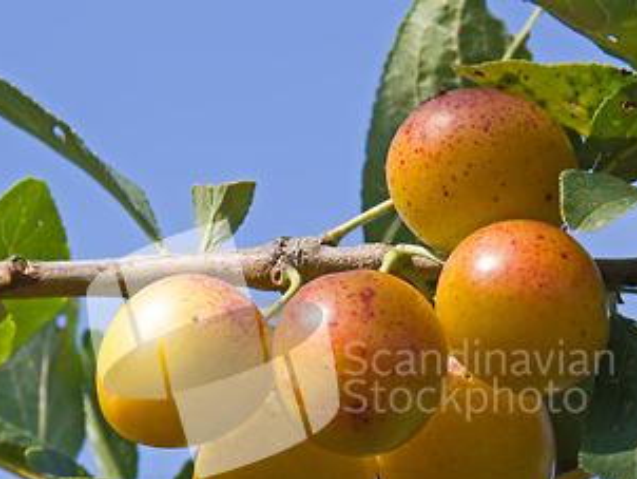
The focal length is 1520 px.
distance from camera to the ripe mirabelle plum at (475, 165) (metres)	0.214
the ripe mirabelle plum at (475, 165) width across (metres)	0.026
